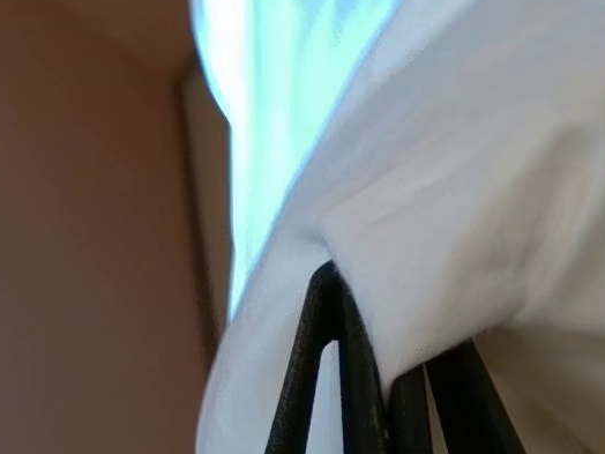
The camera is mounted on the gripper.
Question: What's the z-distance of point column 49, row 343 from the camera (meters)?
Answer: 1.324m

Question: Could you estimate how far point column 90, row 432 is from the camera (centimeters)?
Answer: 124.2cm

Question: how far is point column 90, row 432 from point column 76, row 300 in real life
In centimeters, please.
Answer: 30.1cm

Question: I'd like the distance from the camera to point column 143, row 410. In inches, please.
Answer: 53.6in

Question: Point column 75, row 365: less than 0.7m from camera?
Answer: no

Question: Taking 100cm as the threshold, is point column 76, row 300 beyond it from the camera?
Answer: yes

